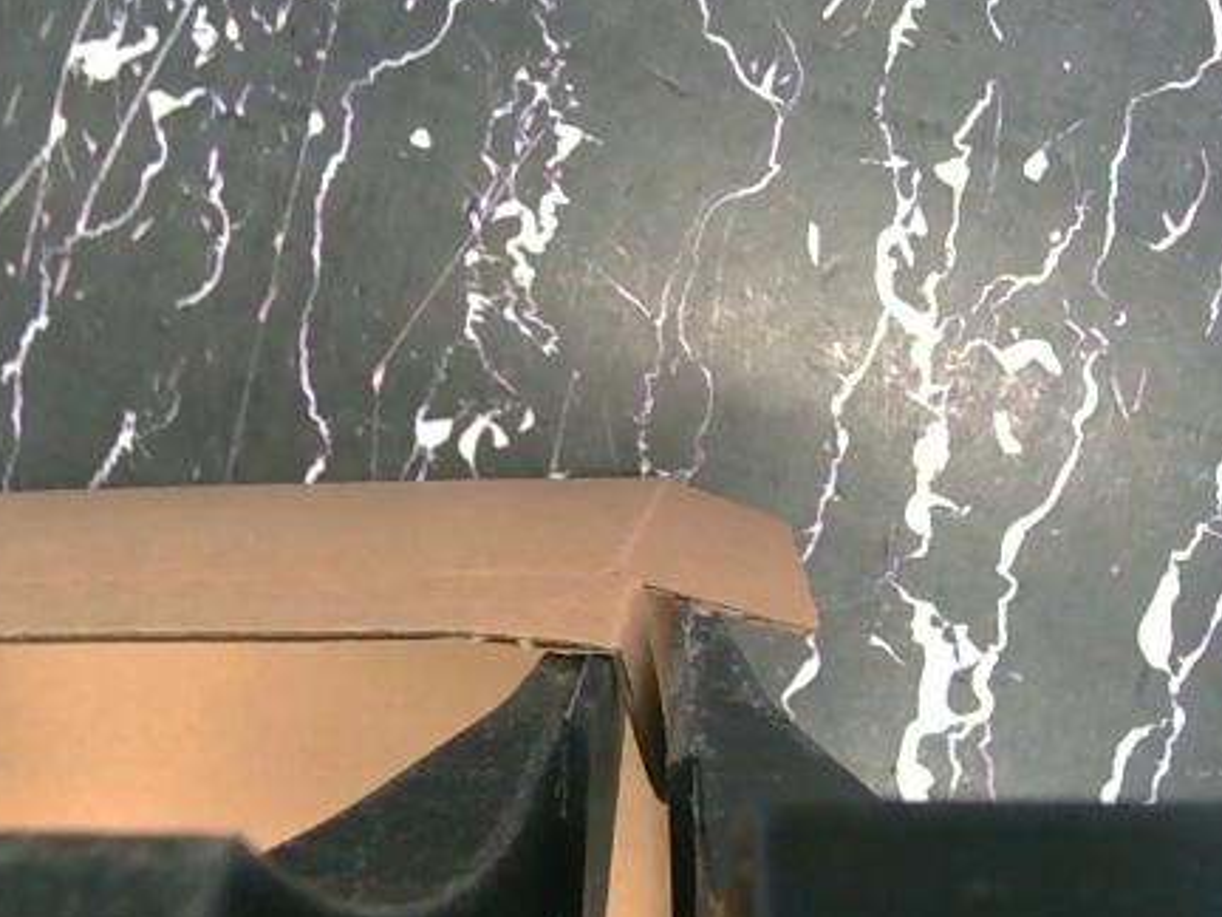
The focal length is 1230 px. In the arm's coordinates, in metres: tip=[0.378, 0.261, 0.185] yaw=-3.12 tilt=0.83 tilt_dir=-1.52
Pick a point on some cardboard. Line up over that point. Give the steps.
Cardboard: pixel (29, 708)
Spot straight below the gripper: (688, 535)
Gap right in the image: about -0.170 m
Gap up in the image: about -0.042 m
Image right, in the arm's axes = (cos(yaw), sin(yaw)) = (cos(-3.12), sin(-3.12)) = (-1.000, -0.022)
Image up, in the arm's axes = (-sin(yaw), cos(yaw)) = (0.022, -1.000)
Move = gap right * image right + gap up * image up = -0.170 * (-1.000, -0.022) + (-0.042) * (0.022, -1.000) = (0.169, 0.046) m
New position = tip + move = (0.378, 0.261) + (0.169, 0.046) = (0.547, 0.307) m
Distance to move = sqrt(0.169^2 + 0.046^2) = 0.175 m
Lined up already (within 0.02 m)? 0.175 >= 0.02, so no
